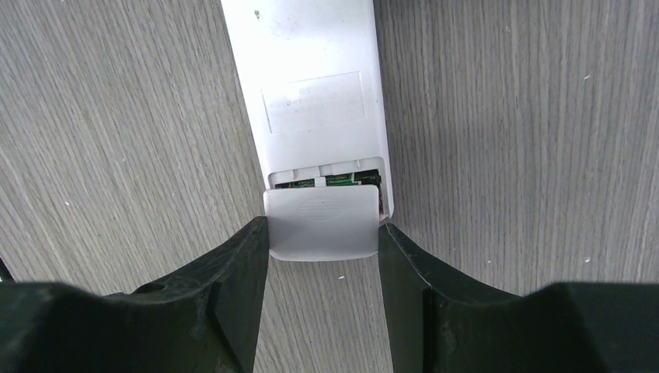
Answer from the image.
Question: What depth does the camera see point x=177, y=250 at? (Unit: centimetres) Round it.
Answer: around 17 centimeters

Question: What is the distance between point x=386, y=61 and point x=177, y=250, measured point to point? (Unit: centimetres) Round it.
Answer: around 14 centimeters

Question: Is the camera more than 30 centimeters away from point x=386, y=61? Yes or no?
Answer: no

Question: Please report the distance between the lens and point x=531, y=320. (Unit: centimetres) Round it.
Answer: around 4 centimeters

Question: which is deeper point x=493, y=110 or point x=276, y=351
Answer: point x=276, y=351

Question: Give the 3D distance separating point x=130, y=289 and point x=493, y=110. (Unit: centimetres) Round it.
Answer: around 20 centimeters

